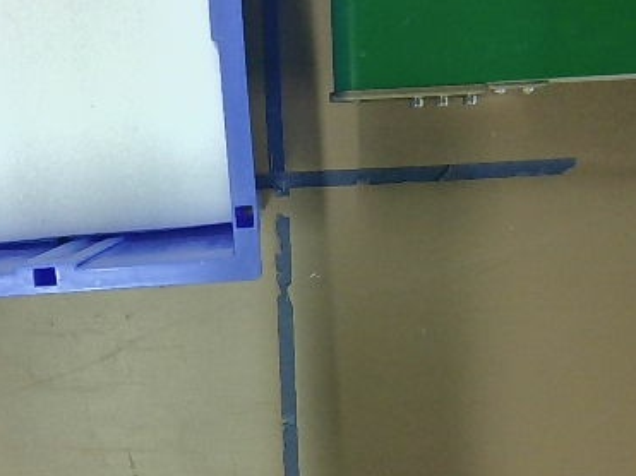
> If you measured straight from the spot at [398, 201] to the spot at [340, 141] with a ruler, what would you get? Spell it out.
five centimetres
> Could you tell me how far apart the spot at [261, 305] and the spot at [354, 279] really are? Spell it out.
six centimetres
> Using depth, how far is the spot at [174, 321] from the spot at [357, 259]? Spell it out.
twelve centimetres
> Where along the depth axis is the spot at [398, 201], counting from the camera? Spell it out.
fifty-one centimetres
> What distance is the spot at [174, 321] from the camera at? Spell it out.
fifty-one centimetres
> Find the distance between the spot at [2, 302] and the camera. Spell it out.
fifty centimetres
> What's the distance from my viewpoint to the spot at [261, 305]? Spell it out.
fifty-one centimetres
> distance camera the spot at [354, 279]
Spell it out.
fifty-one centimetres
